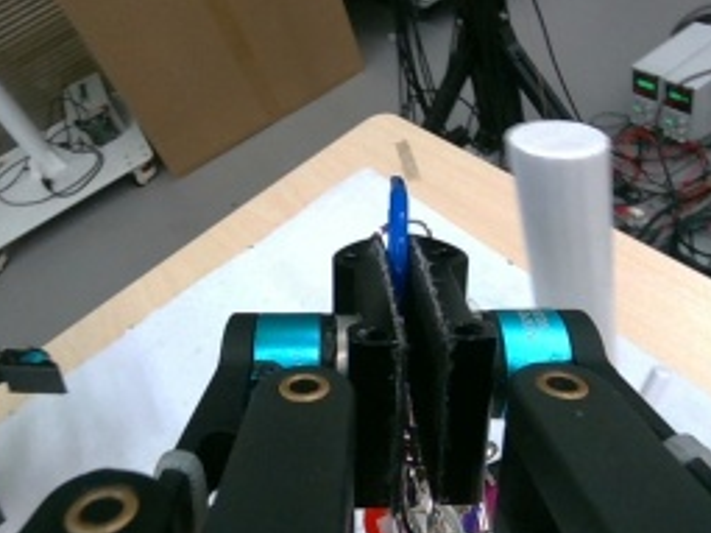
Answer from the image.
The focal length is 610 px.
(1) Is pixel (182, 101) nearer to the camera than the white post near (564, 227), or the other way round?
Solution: The white post near (564, 227).
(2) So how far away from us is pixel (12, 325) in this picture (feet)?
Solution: 5.4 ft.
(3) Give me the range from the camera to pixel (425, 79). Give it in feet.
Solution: 3.9 ft.
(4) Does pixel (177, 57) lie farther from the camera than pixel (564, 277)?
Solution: Yes.
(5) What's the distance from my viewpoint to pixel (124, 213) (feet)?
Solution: 6.0 ft.
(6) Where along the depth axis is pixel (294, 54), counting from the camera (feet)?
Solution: 6.0 ft.
